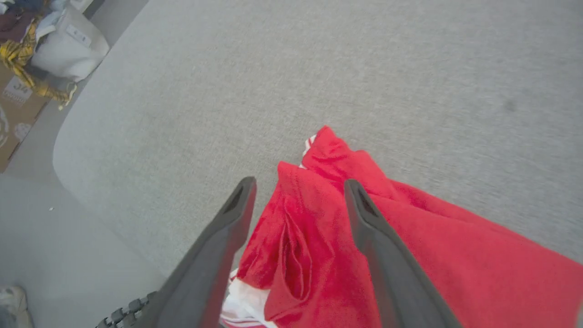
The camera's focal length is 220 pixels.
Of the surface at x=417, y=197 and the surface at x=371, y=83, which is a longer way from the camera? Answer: the surface at x=371, y=83
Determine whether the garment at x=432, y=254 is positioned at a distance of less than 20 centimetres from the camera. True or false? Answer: true
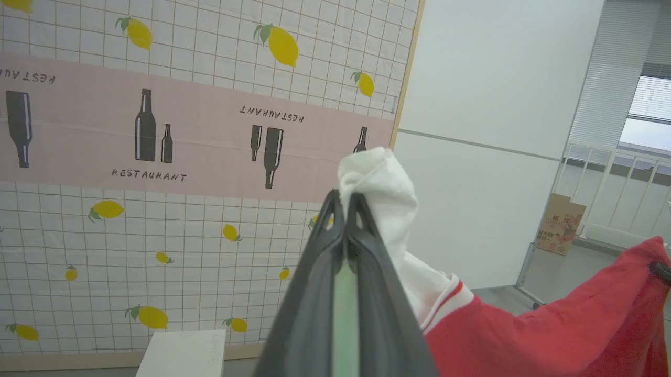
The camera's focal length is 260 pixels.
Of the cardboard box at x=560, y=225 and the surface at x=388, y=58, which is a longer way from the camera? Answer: the cardboard box at x=560, y=225
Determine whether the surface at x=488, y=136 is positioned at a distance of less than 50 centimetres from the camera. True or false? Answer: false
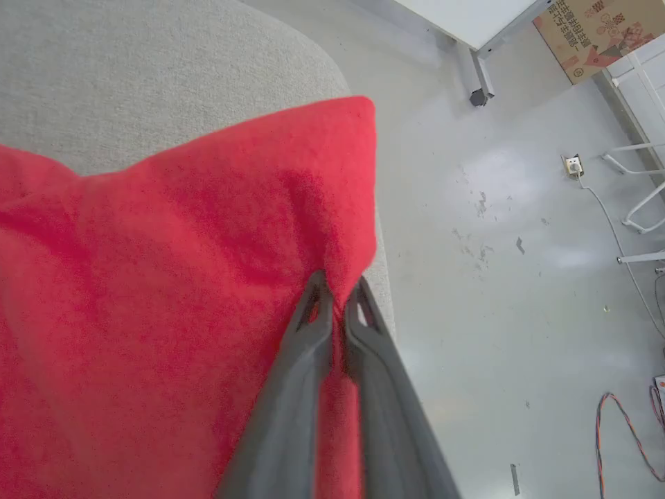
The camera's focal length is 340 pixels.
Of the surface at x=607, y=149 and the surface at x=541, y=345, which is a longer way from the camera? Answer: the surface at x=607, y=149
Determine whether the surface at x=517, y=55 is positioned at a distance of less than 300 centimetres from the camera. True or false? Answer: true
